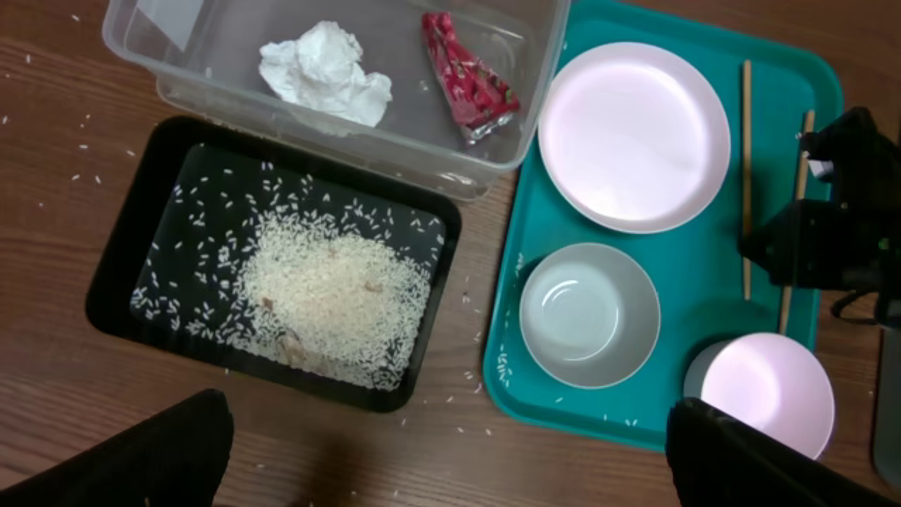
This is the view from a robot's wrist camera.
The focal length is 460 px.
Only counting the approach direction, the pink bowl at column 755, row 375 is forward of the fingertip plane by 10.2 inches.
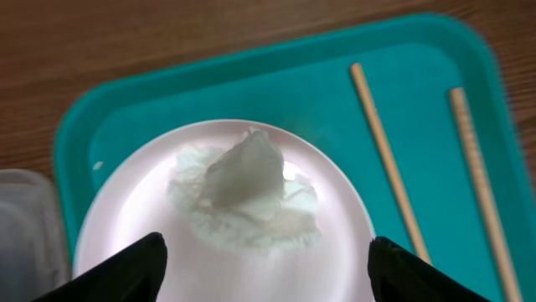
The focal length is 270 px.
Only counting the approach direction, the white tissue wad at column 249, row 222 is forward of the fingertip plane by 2.8 inches.
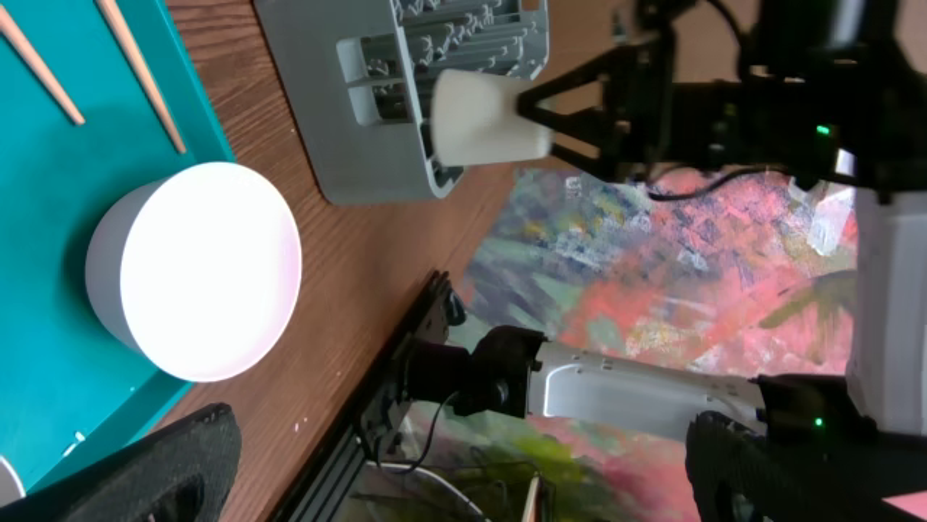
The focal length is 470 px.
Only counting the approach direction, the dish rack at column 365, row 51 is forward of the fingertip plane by 11.2 inches.
